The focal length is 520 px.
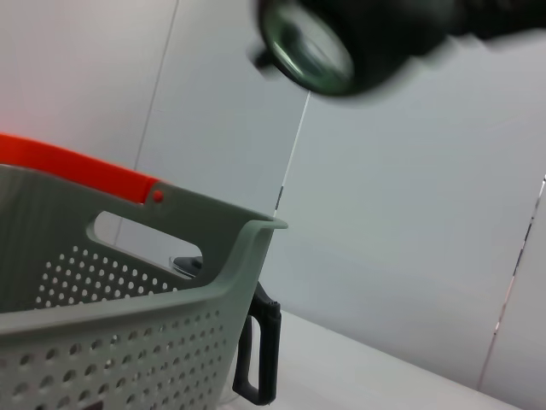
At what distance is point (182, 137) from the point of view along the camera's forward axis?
75.2 cm

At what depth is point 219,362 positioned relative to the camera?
1.008 ft

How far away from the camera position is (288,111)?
2.914ft

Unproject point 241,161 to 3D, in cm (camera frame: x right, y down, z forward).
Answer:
(-4.2, -7.6, 84.8)

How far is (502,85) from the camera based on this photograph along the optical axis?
784 mm

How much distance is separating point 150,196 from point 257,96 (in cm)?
46.6

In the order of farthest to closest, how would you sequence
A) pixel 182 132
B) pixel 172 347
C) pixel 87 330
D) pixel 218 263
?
1. pixel 182 132
2. pixel 218 263
3. pixel 172 347
4. pixel 87 330

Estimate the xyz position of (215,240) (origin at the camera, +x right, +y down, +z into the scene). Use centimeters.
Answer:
(-3.7, 2.3, 37.3)

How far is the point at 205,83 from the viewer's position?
0.748 meters

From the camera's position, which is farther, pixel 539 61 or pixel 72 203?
pixel 539 61

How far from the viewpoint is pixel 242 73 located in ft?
2.616

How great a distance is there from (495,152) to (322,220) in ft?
0.944

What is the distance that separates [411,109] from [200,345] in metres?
0.662

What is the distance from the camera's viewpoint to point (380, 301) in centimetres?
84.2

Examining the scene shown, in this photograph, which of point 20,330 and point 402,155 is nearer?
point 20,330

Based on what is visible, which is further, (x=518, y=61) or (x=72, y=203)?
(x=518, y=61)

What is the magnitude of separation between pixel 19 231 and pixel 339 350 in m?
0.493

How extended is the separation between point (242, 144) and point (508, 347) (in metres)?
0.502

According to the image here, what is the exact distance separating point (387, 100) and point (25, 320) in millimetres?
771

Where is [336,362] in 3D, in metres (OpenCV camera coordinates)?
(0.093, 0.208, 0.706)

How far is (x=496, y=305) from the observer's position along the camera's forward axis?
77.3 centimetres

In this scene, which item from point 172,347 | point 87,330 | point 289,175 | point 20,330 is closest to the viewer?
point 20,330

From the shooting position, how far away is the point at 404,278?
828 mm
